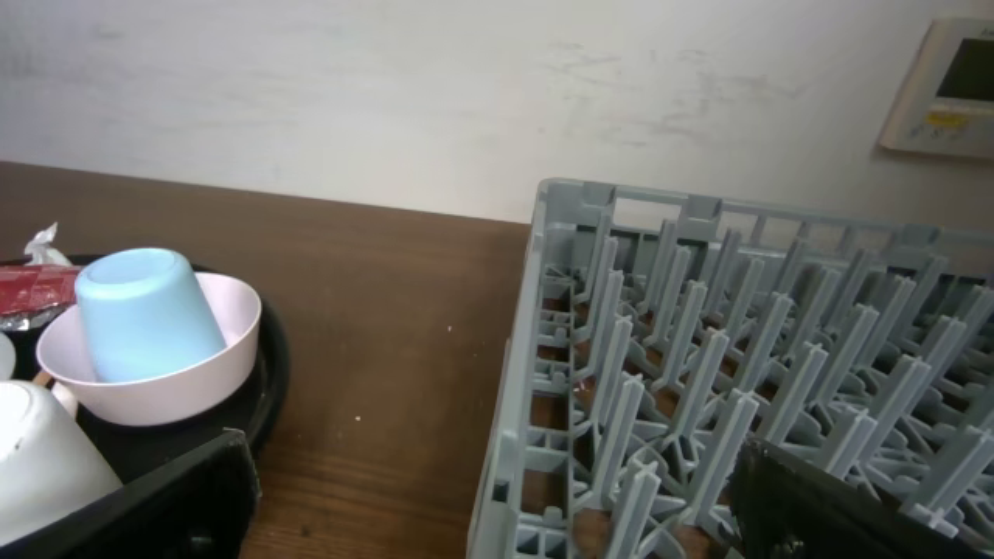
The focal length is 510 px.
If we drive the gripper forward 9.6 cm, do the fingertips go past the point where they'd be even with the white bowl near (166, 398)?
Answer: no
From the camera's view, is my hand to the right of the white bowl near (166, 398)?
Answer: yes
Which way does the light blue cup need to move, left or right, to be horizontally centred in the photo?
Answer: right
Would the fingertips overshoot the level of the light blue cup were the gripper moved 11 cm forward along its axis?
Answer: no
